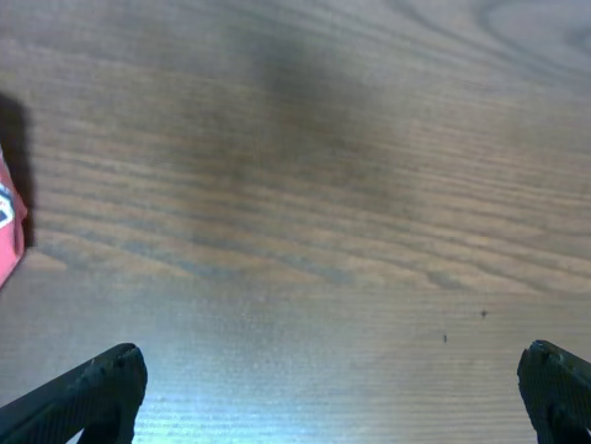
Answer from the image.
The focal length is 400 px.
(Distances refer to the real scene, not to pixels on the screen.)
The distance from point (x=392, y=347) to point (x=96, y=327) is 192 mm.
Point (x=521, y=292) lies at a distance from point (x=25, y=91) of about 380 mm.
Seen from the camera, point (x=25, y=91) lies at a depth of 271 mm.
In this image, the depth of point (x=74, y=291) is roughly 254 mm.
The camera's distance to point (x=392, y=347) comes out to 279 mm.
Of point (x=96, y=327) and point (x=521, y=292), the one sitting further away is point (x=521, y=292).
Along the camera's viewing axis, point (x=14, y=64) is 272 mm out.
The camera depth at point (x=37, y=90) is 272 mm.
